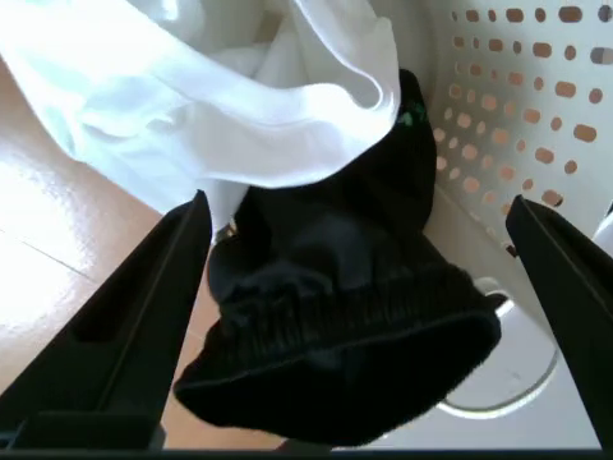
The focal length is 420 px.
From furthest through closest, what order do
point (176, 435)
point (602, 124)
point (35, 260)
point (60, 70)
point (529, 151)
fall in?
point (176, 435) > point (35, 260) > point (529, 151) > point (602, 124) > point (60, 70)

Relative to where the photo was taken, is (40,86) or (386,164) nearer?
(40,86)

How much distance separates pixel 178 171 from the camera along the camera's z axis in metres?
0.241

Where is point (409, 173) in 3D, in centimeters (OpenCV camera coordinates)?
(12.4, -6.8, 49.3)

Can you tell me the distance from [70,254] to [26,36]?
1.459 ft

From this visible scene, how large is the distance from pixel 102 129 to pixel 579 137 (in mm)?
407

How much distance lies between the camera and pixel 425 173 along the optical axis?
0.519m

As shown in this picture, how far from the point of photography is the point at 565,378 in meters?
0.631

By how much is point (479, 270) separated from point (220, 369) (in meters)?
0.284

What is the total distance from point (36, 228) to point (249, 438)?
57.8 centimetres

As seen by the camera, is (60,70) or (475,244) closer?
(60,70)

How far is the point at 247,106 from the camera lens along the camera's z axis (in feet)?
0.783

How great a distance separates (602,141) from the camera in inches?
14.41

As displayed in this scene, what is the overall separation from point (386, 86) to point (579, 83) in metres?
0.239

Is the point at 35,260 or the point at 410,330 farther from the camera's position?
the point at 35,260

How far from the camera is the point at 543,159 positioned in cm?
42.4

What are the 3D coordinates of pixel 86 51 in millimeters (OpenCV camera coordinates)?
(-109, -88, 210)

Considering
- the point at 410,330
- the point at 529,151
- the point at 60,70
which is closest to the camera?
the point at 60,70

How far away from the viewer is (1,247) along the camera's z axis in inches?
22.29

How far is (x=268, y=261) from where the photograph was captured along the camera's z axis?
0.913 ft

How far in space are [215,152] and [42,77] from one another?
0.098 meters

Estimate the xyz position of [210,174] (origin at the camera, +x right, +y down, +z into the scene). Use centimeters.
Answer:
(-5.5, -3.2, 24.3)

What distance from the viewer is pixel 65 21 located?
0.204 metres
